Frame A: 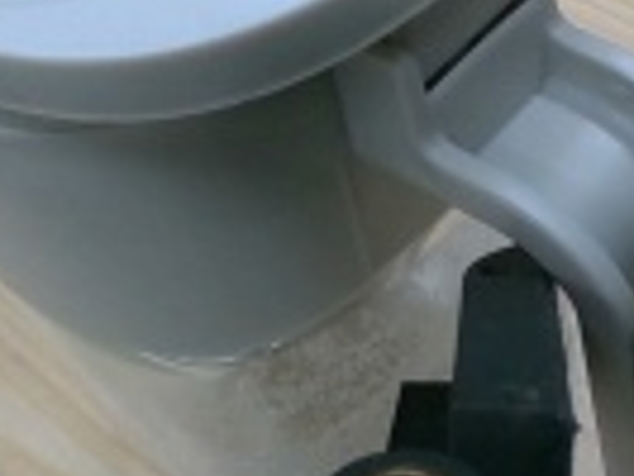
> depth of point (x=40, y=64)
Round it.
8 cm
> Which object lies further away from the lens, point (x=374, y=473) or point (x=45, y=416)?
Point (x=45, y=416)
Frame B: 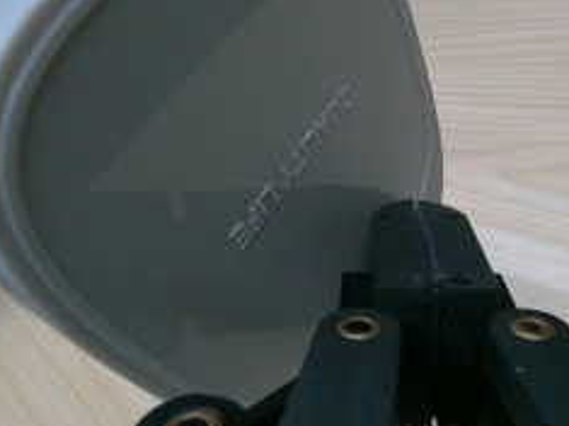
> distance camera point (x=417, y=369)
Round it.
8 cm
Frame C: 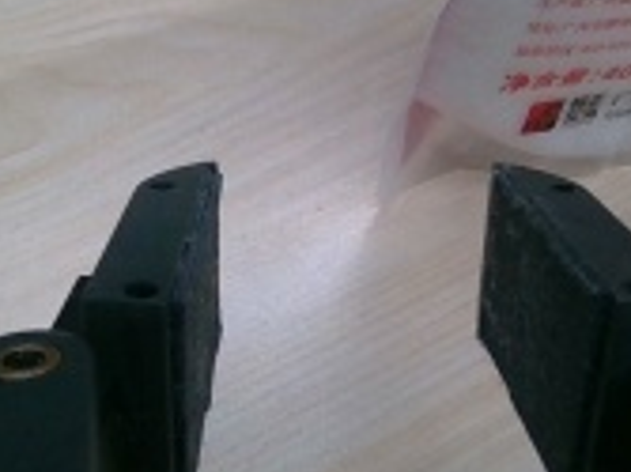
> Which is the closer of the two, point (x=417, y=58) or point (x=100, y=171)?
Point (x=100, y=171)
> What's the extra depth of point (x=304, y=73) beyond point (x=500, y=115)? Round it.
4 cm
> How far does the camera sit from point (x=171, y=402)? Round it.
8 cm
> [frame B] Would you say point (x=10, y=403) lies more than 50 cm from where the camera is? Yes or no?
No
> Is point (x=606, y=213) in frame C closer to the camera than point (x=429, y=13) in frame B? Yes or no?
Yes
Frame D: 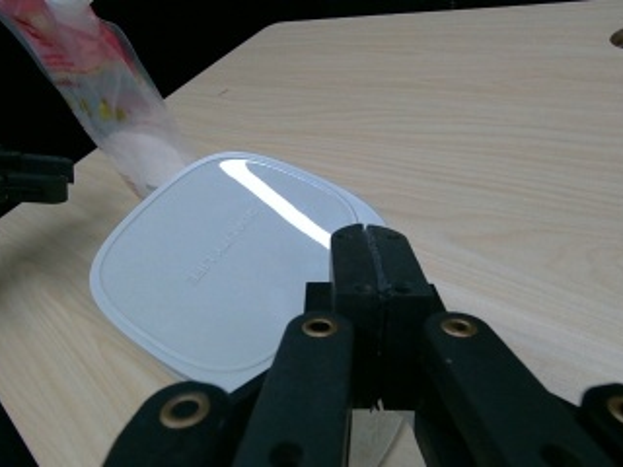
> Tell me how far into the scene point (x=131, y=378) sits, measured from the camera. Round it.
27 cm
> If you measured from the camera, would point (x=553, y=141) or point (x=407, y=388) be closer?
Point (x=407, y=388)
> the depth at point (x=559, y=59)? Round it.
37 cm
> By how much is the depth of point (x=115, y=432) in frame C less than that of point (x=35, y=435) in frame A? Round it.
12 cm
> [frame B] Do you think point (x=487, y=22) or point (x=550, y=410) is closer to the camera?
Point (x=550, y=410)
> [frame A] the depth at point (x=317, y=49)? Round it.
8 cm
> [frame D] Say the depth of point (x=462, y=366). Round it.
6 cm
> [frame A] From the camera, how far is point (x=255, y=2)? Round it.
9 cm
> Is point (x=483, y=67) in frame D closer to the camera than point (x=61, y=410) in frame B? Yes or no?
No
